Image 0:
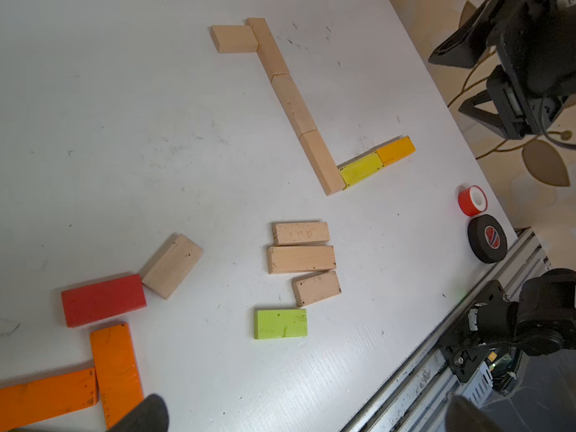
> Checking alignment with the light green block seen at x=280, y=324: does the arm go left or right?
Left.
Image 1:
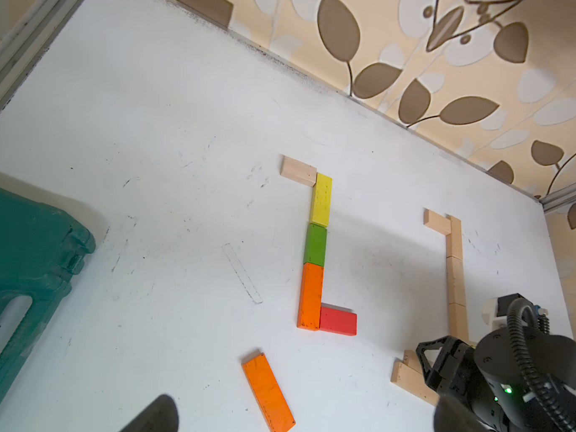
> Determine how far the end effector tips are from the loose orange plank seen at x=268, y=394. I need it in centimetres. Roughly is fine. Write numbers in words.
Twenty-eight centimetres.
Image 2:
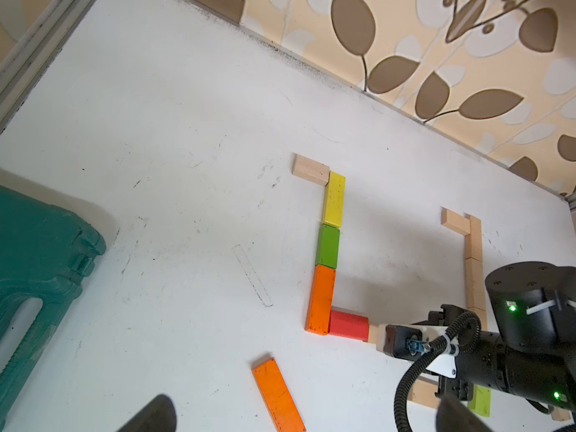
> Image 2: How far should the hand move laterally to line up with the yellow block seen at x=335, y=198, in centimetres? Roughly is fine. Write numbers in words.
Five centimetres right.
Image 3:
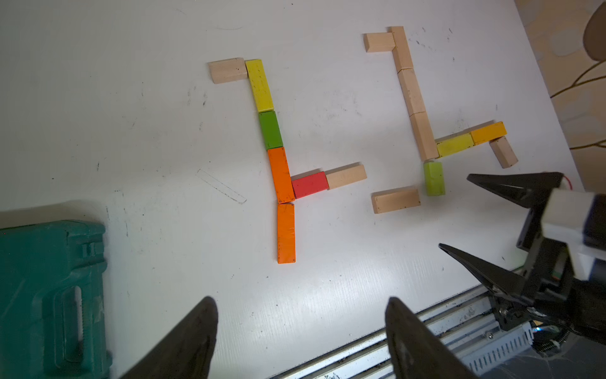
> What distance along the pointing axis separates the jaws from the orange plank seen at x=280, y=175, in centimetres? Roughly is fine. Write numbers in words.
Twenty-six centimetres.
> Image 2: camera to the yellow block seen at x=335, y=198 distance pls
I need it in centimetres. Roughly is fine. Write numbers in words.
Forty-five centimetres.
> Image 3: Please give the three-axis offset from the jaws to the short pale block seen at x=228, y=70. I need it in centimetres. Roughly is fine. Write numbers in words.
Thirteen centimetres left, then nine centimetres up, then thirty-five centimetres forward.
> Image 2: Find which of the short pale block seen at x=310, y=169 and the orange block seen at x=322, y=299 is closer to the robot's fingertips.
The orange block.
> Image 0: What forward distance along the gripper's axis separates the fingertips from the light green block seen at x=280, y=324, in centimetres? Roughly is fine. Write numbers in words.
Eighteen centimetres.
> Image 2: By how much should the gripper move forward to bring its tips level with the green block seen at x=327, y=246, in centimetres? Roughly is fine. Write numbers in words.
Thirty-one centimetres.
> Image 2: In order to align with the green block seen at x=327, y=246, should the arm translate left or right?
Right.
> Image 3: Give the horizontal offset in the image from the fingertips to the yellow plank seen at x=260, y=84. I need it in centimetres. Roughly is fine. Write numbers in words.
Seven centimetres left.
